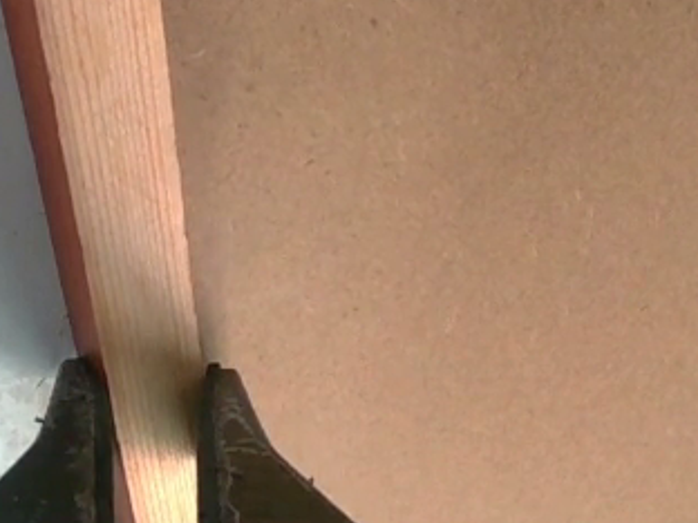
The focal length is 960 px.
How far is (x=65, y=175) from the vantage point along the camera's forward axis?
11.8 cm

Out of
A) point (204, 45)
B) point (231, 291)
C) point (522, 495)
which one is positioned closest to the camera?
point (204, 45)

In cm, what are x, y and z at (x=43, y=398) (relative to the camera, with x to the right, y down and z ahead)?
(-5.0, 2.2, 15.0)

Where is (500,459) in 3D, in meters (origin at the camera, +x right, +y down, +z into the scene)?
(0.032, 0.044, 0.220)

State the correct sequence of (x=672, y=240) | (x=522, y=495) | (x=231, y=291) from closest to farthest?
(x=231, y=291), (x=672, y=240), (x=522, y=495)

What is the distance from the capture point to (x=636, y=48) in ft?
0.569

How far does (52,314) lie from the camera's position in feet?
0.467

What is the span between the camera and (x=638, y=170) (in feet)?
0.629

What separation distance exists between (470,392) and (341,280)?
5.0 centimetres

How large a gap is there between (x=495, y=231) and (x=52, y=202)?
0.275 ft

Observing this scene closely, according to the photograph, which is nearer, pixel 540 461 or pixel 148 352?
pixel 148 352

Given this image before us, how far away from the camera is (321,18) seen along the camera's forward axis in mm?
135

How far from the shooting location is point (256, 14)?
5.06 inches

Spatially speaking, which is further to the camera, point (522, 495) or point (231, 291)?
point (522, 495)

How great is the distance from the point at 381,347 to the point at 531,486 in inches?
2.93

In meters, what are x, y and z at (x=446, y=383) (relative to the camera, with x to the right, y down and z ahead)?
(0.018, 0.024, 0.195)

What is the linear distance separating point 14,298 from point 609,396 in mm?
144

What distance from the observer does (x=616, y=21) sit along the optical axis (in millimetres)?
167

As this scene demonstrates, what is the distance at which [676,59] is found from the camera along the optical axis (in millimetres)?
181

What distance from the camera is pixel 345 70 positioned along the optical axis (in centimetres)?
14.2

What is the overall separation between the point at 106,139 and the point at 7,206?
22 mm

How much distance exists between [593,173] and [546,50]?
0.105 feet
